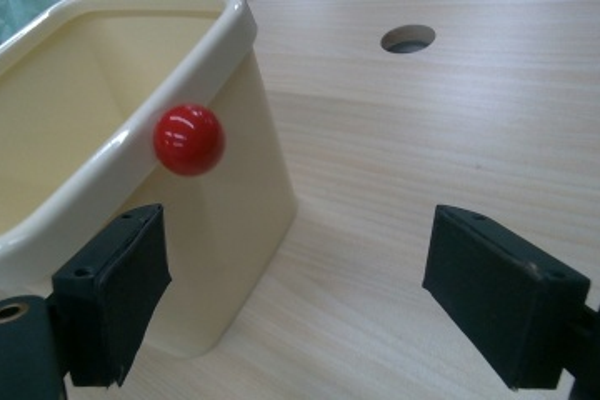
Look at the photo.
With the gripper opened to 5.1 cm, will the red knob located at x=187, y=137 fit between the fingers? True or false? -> True.
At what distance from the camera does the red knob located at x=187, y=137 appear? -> 4.9 in or so.
